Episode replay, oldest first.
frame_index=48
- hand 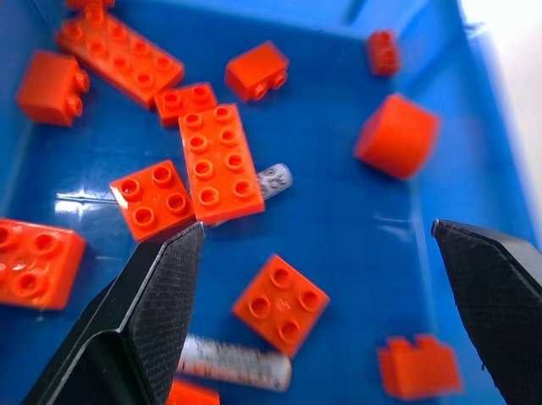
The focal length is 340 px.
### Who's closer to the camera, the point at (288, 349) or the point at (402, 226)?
The point at (288, 349)

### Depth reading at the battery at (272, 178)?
16.6 cm

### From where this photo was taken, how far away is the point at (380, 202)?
18.4 cm

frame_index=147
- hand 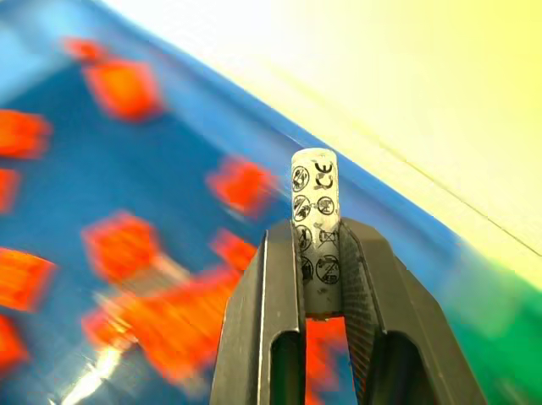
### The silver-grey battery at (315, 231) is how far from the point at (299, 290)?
2.8 cm

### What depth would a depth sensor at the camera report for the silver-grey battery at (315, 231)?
9.1 cm

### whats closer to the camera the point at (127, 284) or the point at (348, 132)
The point at (127, 284)

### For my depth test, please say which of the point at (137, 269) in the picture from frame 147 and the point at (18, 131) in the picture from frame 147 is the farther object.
The point at (18, 131) in the picture from frame 147

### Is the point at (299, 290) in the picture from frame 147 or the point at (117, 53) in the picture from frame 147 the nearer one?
The point at (299, 290) in the picture from frame 147

